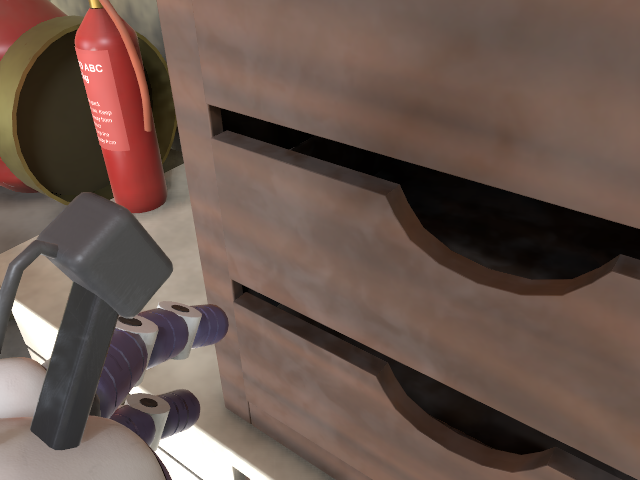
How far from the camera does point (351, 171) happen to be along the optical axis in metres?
0.38

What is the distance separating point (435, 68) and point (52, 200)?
105.6 centimetres

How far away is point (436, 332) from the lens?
37.5 centimetres

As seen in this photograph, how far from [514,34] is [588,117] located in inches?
1.96

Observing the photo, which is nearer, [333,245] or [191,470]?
[333,245]

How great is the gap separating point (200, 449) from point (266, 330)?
28.9 centimetres

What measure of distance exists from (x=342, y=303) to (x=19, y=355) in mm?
1872

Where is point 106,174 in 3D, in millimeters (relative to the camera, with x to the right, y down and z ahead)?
(-439, -135, 1179)

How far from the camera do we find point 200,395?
657mm

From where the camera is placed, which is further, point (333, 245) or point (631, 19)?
point (333, 245)

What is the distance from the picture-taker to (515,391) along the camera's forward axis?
1.173 ft

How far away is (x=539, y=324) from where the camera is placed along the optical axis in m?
0.32

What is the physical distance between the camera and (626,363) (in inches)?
11.86

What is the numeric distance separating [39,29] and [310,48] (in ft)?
2.68

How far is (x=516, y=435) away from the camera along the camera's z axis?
21.09 inches

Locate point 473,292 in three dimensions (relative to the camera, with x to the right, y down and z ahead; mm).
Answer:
(91, 31, 341)

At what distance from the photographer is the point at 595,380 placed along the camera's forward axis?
318 millimetres

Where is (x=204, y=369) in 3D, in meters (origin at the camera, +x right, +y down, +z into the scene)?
(-0.139, 0.156, 0.690)

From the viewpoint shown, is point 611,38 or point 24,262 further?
point 611,38

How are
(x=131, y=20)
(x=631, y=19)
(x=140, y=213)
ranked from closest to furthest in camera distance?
1. (x=631, y=19)
2. (x=140, y=213)
3. (x=131, y=20)

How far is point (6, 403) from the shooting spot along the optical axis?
6.49 inches

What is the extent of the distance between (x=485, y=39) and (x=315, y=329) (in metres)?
0.28

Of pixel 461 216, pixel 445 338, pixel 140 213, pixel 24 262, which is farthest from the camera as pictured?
pixel 140 213
